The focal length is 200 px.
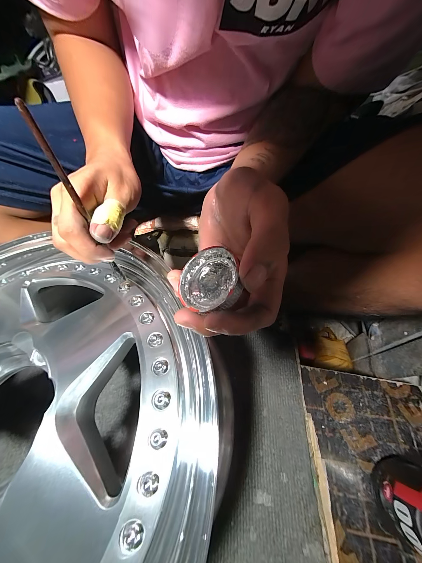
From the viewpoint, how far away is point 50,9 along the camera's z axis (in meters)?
0.238

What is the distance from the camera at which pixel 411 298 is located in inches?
7.31

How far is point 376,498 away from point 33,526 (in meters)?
0.380

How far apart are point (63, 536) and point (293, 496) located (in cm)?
26.6

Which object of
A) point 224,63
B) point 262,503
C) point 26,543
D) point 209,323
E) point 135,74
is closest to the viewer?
point 209,323

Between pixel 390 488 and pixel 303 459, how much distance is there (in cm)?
9.4

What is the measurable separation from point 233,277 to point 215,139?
0.283 m

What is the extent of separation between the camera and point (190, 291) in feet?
0.457

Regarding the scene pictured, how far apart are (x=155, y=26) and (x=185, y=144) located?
0.130 meters

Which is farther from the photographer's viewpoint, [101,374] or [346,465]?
[346,465]

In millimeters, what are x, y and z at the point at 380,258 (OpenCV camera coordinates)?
(189, -25, 225)

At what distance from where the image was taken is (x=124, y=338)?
21.4 cm

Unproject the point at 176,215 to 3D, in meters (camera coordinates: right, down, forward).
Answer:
(-0.076, -0.146, 0.444)

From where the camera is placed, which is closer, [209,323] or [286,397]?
[209,323]

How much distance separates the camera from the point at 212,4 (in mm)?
166

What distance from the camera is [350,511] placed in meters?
0.262

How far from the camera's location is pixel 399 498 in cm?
21.9

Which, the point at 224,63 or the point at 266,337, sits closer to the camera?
the point at 224,63

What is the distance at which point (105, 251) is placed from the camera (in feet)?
0.628

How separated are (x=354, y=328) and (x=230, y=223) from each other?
0.555 m

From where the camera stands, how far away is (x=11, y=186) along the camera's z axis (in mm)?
261

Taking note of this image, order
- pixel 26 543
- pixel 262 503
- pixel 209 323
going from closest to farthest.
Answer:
pixel 209 323 → pixel 26 543 → pixel 262 503

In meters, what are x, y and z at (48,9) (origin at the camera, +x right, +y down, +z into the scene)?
(-0.193, -0.323, 0.239)
